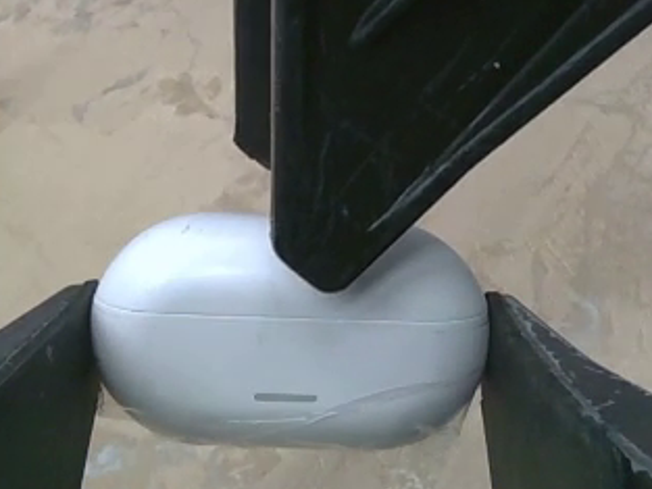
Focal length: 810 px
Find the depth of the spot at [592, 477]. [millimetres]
The spot at [592, 477] is at a depth of 90 mm.
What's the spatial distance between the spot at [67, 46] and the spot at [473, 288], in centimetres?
The real-world distance between the spot at [67, 46] and the spot at [473, 288] is approximately 58.1 cm.
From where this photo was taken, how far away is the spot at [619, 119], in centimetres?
Along the camera's viewing axis, the spot at [619, 119] is 45.9 cm out.
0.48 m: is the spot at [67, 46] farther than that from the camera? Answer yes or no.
yes
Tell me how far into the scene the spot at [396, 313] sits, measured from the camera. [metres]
Along the camera's viewing axis, the spot at [396, 313] is 0.128 m out.
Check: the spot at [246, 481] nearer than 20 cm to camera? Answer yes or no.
no
